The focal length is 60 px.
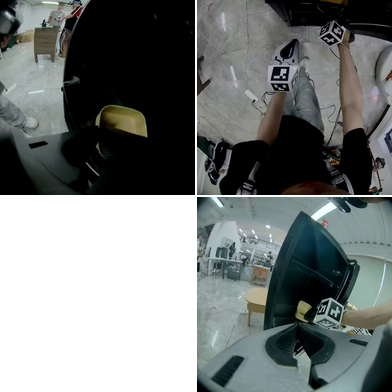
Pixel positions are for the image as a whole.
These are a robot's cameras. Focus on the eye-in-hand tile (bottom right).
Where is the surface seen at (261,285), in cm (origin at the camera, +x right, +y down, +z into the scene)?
(-133.3, -34.6, 214.4)

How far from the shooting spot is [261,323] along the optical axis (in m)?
0.804

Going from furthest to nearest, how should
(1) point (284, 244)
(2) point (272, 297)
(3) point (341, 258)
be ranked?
(3) point (341, 258) > (2) point (272, 297) > (1) point (284, 244)

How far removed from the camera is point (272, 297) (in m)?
0.173

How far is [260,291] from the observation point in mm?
806

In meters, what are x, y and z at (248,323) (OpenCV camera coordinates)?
(-0.669, 0.418, 0.662)

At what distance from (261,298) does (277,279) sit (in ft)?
2.077

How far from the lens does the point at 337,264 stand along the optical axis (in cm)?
25.1

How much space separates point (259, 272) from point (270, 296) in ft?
7.420

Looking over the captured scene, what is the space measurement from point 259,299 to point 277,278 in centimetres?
61.0

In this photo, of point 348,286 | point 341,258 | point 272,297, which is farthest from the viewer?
point 348,286

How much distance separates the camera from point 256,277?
6.484ft

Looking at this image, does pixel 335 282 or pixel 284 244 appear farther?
pixel 335 282

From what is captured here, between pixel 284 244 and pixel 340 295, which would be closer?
pixel 284 244

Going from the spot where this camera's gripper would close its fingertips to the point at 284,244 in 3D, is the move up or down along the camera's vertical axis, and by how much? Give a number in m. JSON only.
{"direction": "up", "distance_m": 0.185}

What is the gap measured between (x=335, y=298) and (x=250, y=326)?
3.552ft

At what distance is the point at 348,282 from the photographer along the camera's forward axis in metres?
0.248

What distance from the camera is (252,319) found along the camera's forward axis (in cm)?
79.8

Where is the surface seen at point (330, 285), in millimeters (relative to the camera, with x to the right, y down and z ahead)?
(212, -53, 304)

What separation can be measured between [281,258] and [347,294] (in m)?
0.382

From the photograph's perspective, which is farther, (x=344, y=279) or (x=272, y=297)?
(x=344, y=279)

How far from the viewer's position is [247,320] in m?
0.729

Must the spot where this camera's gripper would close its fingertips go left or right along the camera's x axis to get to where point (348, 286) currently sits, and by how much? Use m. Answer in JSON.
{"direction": "right", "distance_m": 0.292}

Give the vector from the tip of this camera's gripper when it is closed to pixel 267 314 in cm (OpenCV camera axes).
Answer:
(-11.0, 1.9, 8.5)

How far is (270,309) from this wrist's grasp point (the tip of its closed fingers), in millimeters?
123

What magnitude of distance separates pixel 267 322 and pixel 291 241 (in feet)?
0.959
